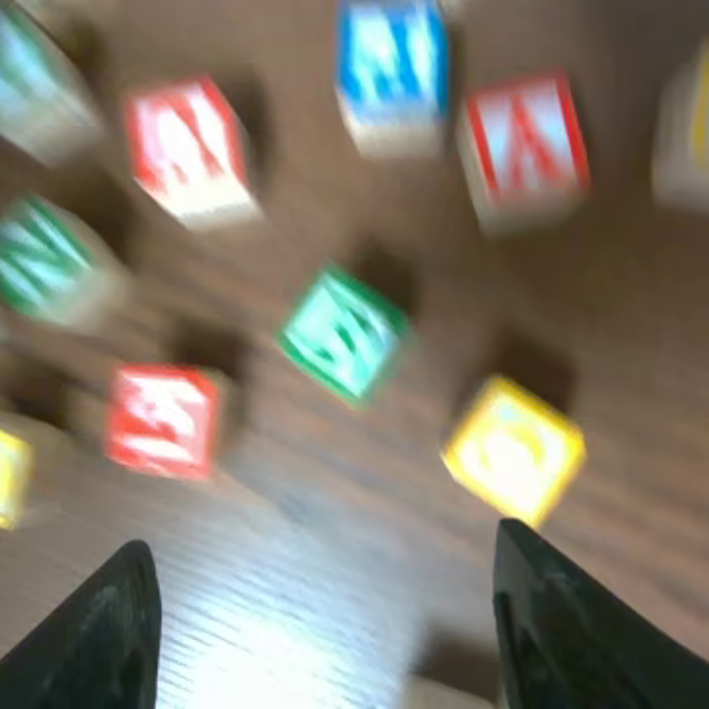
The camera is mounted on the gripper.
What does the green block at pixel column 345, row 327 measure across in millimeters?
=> I'd put it at 31 millimeters.
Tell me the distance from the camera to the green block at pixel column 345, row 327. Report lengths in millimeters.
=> Looks like 189 millimeters.
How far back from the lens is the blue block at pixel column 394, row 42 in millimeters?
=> Approximately 192 millimeters.
